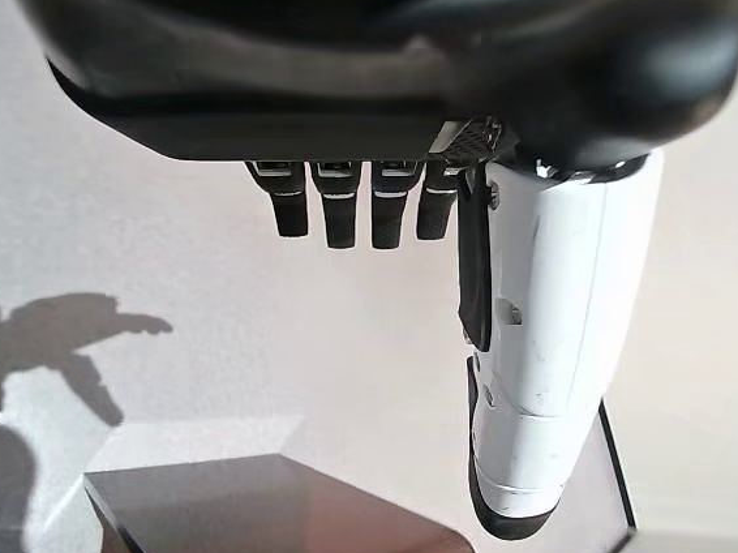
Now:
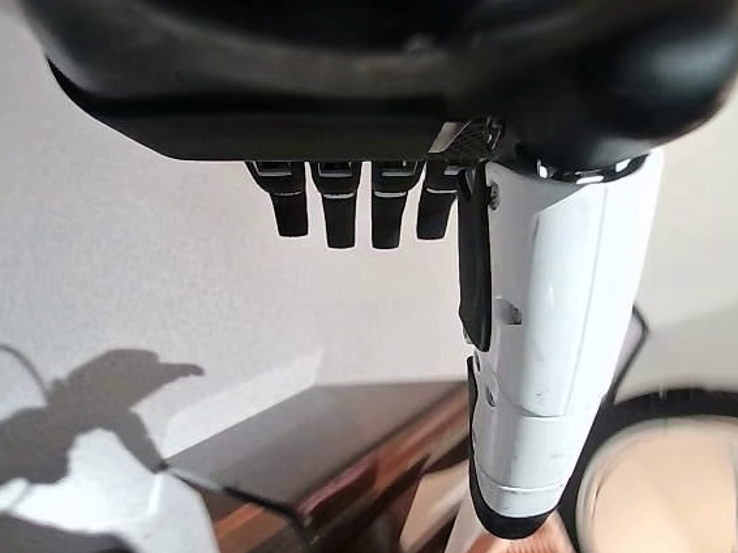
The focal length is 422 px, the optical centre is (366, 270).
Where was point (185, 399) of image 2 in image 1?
[142, 413]
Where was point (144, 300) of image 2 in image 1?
[152, 293]
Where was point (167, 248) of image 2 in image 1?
[200, 251]
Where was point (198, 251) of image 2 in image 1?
[228, 266]
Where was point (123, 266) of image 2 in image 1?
[149, 251]
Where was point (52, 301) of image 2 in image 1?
[65, 257]
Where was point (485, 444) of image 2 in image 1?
on the gripper
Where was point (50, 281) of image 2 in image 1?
[73, 236]
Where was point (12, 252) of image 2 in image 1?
[53, 194]
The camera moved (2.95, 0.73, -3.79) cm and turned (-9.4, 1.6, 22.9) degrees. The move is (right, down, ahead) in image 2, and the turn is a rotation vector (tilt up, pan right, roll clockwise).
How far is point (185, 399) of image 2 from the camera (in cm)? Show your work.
Match in image 1: (142, 413)
Lens distortion: small
Corrected for the turn = (142, 413) rotated by (9.4, -1.6, -22.9) degrees = (197, 416)
Shift in y = 416 - 399 = 17 px
Pixels from centre = 416 - 270 = 146 px
Depth = (focal length * move down - pixels from centre * move ahead) / shift = (422 * 0.73 - 146 * (-3.79)) / 17 = (308.06 - (-553.34)) / 17 = 861.4 / 17 = 50.7 cm
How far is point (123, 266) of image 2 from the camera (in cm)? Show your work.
Match in image 1: (149, 251)
Lens distortion: small
Corrected for the turn = (149, 251) rotated by (9.4, -1.6, -22.9) degrees = (129, 273)
Shift in y = 273 - 266 = 7 px, too small to triangulate
Depth by eye ≈ 51.9 cm
